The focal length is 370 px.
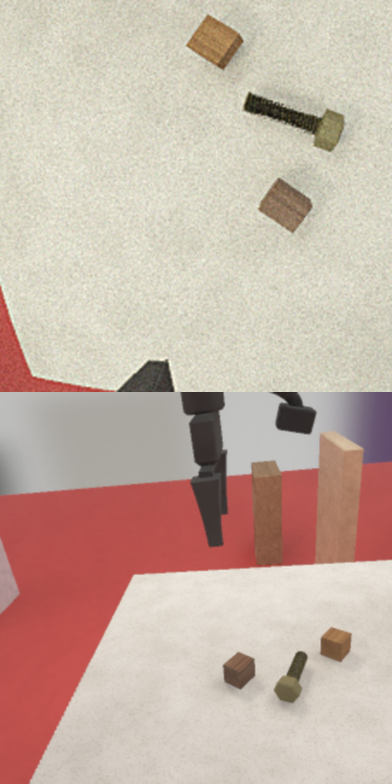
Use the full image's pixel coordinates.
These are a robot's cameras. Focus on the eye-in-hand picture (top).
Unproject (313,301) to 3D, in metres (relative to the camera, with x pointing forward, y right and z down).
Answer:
(0.355, 0.120, 0.110)

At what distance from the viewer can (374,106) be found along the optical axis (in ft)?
0.996

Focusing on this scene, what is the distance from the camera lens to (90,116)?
0.374m

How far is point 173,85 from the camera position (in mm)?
346

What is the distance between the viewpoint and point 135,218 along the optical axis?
38.3 cm

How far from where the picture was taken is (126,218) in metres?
0.386

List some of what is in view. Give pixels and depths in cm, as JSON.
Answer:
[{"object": "block", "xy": [285, 204], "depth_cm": 30.8}, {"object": "cube", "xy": [214, 42], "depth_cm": 29.6}, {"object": "bolt", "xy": [320, 126], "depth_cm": 29.7}]

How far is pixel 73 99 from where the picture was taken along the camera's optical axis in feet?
1.231

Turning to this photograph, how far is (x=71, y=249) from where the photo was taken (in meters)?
0.412

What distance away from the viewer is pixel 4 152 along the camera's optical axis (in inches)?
16.21
